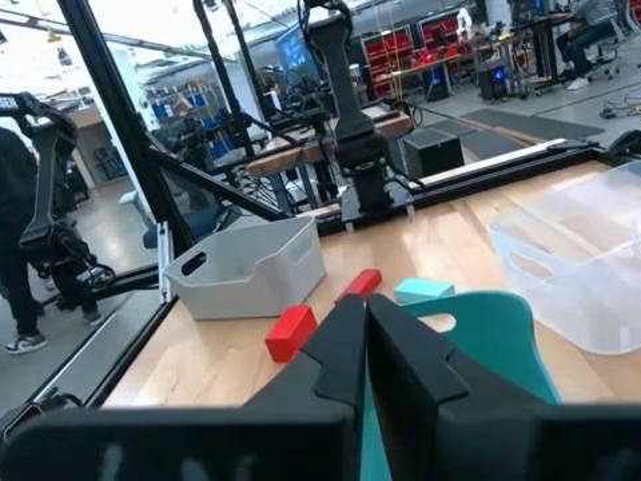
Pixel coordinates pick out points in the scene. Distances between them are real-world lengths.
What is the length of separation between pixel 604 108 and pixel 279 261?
4276mm

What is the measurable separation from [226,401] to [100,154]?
520.2 cm

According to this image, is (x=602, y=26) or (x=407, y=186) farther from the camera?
(x=602, y=26)

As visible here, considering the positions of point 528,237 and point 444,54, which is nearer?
point 528,237

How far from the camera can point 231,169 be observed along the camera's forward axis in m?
2.05

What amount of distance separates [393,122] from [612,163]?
131.0 centimetres

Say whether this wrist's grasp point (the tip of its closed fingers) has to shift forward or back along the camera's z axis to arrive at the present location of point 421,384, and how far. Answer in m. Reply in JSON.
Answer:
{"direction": "back", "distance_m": 0.047}

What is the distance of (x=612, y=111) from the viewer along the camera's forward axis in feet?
11.71

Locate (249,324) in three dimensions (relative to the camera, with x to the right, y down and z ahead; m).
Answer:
(-0.089, 0.104, 0.535)

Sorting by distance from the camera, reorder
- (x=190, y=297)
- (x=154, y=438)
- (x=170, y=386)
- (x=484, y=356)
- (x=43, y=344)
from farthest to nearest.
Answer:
(x=43, y=344) → (x=190, y=297) → (x=170, y=386) → (x=484, y=356) → (x=154, y=438)

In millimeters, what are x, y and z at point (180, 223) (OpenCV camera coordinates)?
(-249, -30, 766)

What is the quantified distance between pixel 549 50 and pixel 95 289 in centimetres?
546.3

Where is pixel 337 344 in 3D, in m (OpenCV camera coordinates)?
(0.003, 0.017, 0.072)

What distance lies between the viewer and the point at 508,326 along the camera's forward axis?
289 mm

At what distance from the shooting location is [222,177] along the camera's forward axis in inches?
82.00

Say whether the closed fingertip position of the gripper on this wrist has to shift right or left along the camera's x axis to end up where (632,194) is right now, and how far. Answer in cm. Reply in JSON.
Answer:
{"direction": "right", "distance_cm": 38.3}

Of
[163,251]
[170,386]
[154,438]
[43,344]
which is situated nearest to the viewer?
[154,438]

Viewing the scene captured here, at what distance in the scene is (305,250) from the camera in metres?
0.54

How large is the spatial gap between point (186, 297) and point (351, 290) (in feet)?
0.72

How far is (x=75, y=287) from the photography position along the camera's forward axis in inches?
31.77

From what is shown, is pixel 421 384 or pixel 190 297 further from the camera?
pixel 190 297

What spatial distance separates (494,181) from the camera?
0.70 metres

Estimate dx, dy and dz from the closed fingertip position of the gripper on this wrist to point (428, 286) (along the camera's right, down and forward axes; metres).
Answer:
(0.098, 0.030, 0.329)

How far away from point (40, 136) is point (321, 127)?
52.45 inches

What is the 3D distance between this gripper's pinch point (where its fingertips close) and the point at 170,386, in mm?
409

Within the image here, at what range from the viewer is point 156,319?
0.62m

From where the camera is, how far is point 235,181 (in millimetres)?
2059
